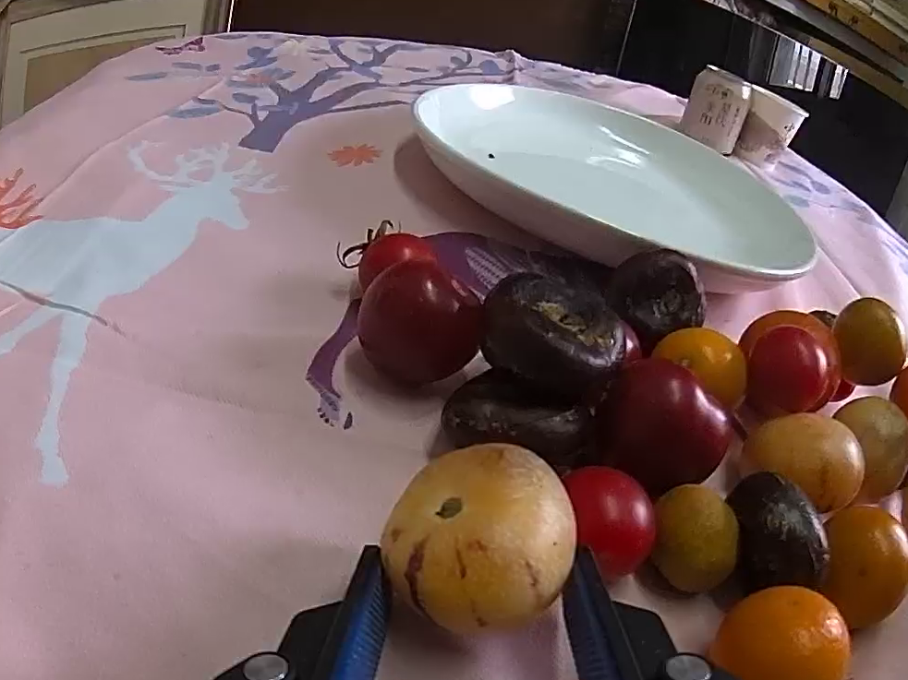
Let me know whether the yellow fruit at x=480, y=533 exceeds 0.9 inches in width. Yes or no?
yes
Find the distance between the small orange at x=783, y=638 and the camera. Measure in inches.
4.2 inches
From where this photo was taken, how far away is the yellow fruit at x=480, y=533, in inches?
4.1 inches
